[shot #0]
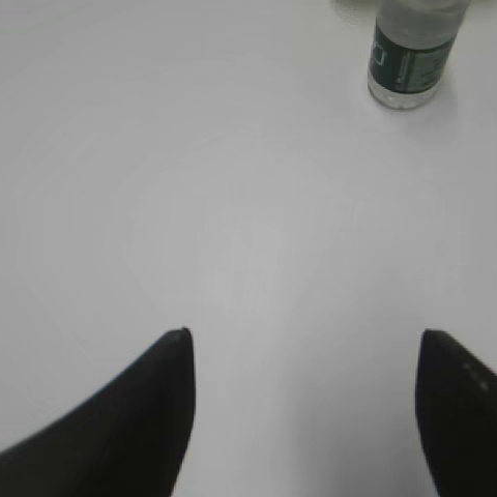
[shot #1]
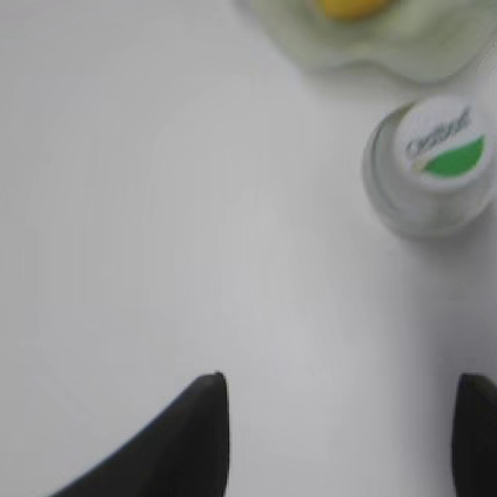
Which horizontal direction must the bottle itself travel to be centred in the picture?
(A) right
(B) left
B
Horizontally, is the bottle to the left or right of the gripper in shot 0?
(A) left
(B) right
B
